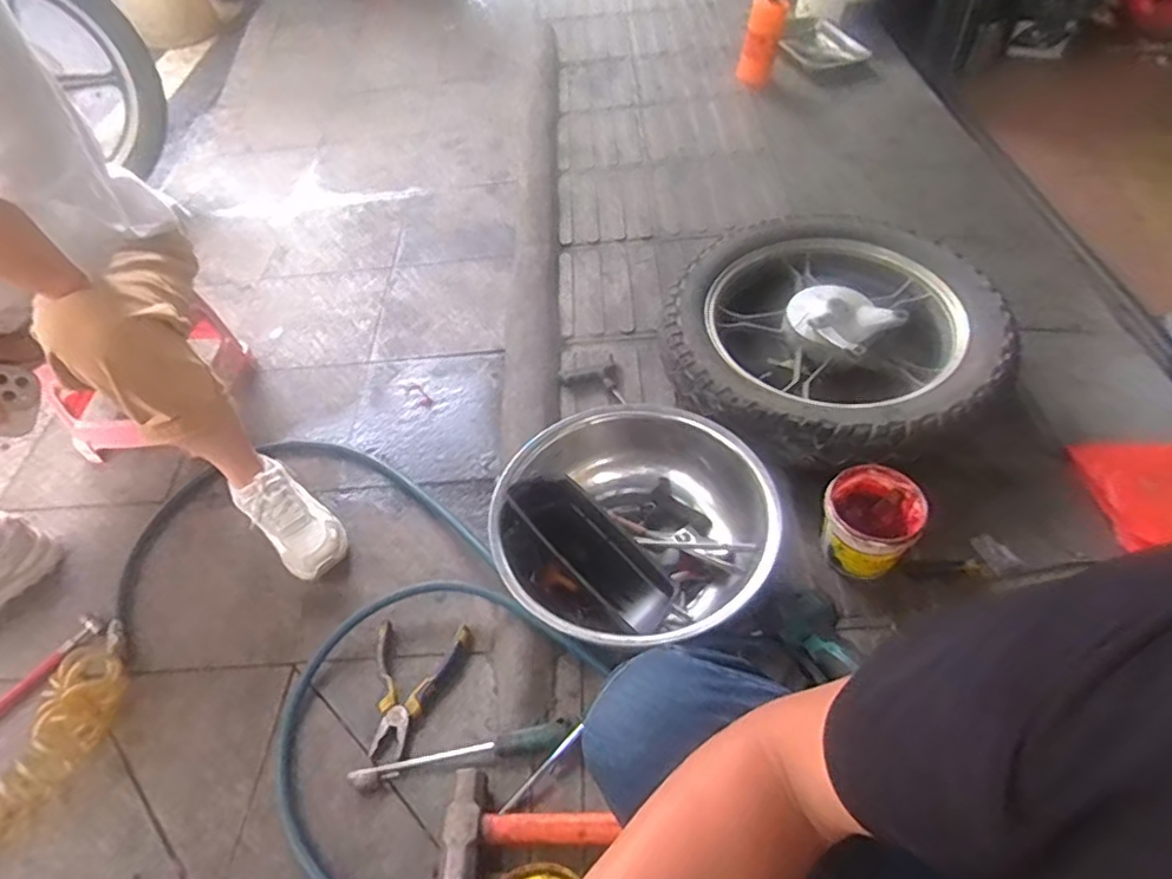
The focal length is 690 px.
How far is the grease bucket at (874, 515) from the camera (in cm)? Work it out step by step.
Opposite edges: (874, 464), (874, 579)
Real size across the view ≈ 16.2 cm
Size in pixels = 579 − 464 = 115 px
Depth = focal length × real size / size in pixels = 690 × 16.2 / 115 = 97.2 cm
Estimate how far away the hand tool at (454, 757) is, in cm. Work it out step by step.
Opposite edges: (353, 785), (570, 730)
Real size across the view ≈ 27.0 cm
Size in pixels = √((570 − 353)² + (785 − 730)²) = 224 px
Depth = focal length × real size / size in pixels = 690 × 27.0 / 224 = 83.2 cm
